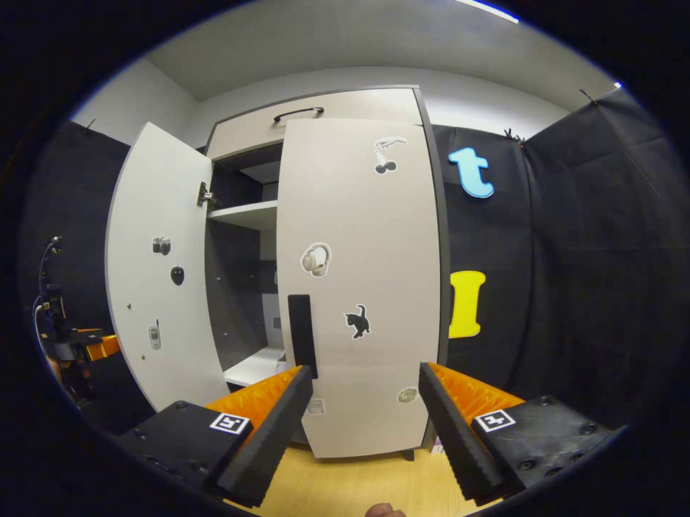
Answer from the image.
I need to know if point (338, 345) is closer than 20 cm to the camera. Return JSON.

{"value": false}

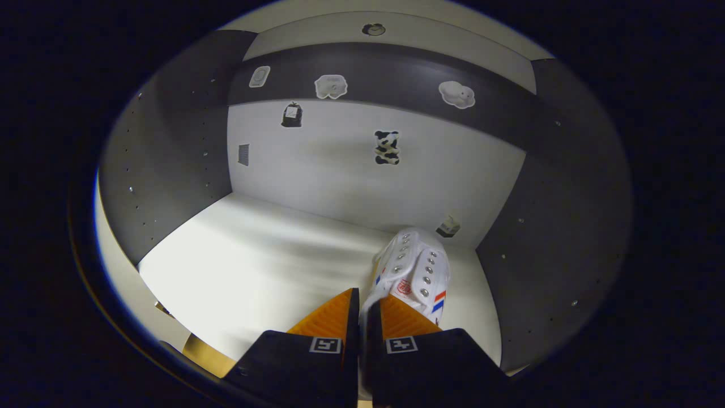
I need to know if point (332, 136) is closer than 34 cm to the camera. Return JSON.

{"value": true}

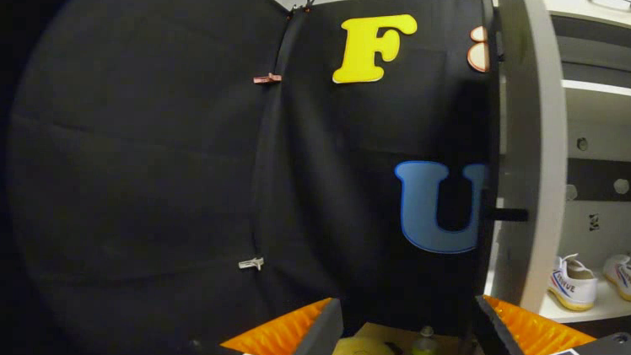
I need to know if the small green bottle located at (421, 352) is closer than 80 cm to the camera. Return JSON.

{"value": true}

